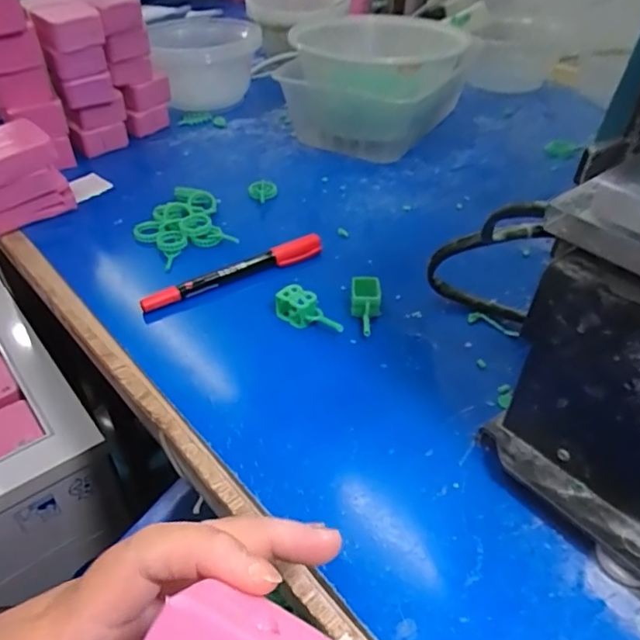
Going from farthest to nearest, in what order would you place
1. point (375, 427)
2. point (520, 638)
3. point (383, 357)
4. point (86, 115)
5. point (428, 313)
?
point (86, 115) → point (428, 313) → point (383, 357) → point (375, 427) → point (520, 638)

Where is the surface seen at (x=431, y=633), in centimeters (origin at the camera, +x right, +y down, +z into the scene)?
(4.4, 12.3, 21.4)

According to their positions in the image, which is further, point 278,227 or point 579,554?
point 278,227

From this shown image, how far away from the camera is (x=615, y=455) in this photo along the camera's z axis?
9.16 inches

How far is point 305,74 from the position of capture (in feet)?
1.76

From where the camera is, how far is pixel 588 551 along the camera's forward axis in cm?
24.3

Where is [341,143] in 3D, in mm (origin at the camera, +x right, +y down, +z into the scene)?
(20, -172, 554)

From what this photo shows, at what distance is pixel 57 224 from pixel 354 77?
0.28 metres

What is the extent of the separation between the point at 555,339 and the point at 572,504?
7.7 centimetres

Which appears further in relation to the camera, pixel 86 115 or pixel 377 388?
pixel 86 115

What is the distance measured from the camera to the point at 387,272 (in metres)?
0.40

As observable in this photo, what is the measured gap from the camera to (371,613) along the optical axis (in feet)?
0.72

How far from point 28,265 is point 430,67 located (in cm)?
36.9

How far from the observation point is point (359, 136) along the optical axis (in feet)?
1.76

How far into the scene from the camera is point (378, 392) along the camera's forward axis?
313 mm

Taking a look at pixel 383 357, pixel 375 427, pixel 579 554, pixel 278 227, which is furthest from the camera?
pixel 278 227

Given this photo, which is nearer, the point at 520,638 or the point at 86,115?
the point at 520,638

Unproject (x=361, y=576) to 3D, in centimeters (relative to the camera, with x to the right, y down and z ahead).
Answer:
(1.7, 10.8, 23.1)

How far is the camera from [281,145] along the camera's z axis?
0.57 metres

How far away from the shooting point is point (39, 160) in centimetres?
41.8

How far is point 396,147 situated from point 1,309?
50.4 cm

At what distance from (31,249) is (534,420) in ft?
1.22

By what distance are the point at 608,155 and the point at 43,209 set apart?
40.9 centimetres
